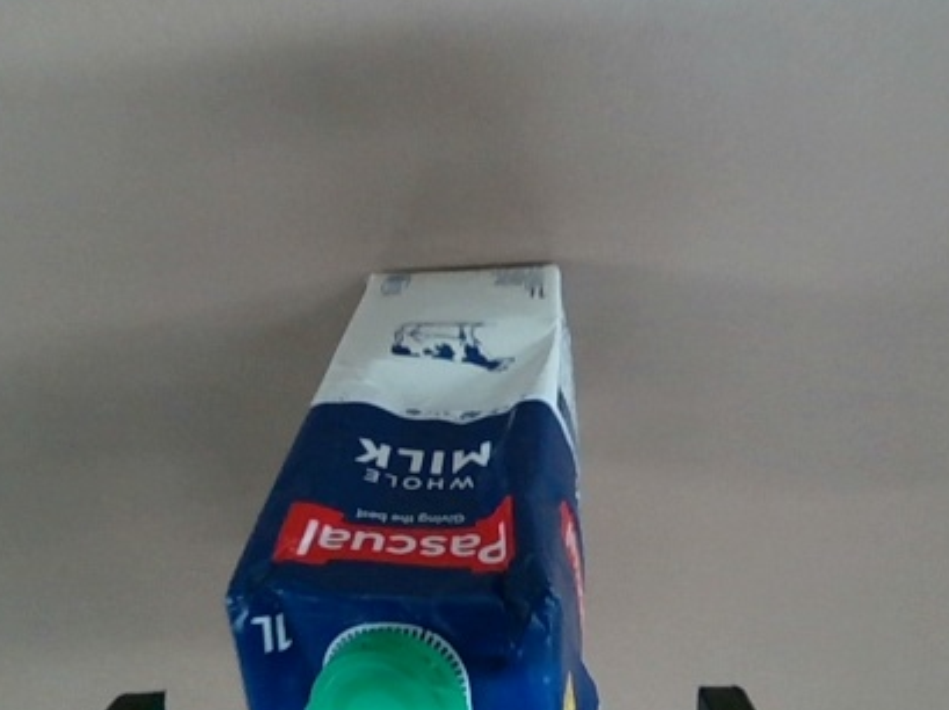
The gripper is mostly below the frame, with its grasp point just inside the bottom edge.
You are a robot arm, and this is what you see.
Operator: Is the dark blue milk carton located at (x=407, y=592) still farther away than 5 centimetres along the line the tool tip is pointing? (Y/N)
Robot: N.
